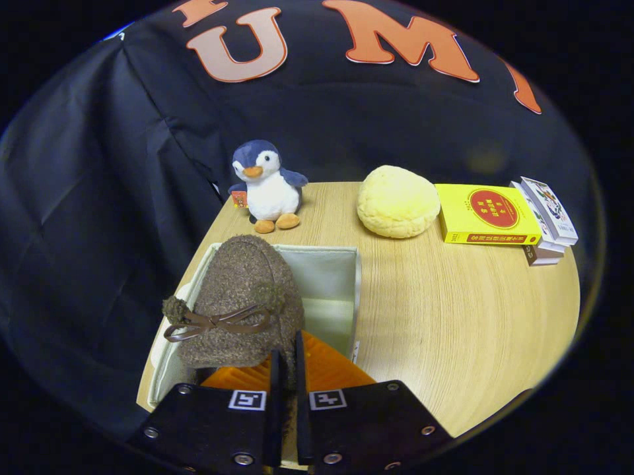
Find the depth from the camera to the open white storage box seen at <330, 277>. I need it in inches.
Approximately 10.9 inches

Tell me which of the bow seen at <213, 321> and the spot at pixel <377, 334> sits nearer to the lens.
The bow seen at <213, 321>

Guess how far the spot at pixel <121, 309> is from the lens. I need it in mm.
Approximately 477 millimetres

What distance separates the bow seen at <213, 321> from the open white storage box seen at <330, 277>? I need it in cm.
Approximately 18.1 centimetres

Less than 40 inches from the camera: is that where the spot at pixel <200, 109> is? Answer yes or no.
Yes

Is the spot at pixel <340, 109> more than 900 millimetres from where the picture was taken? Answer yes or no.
No

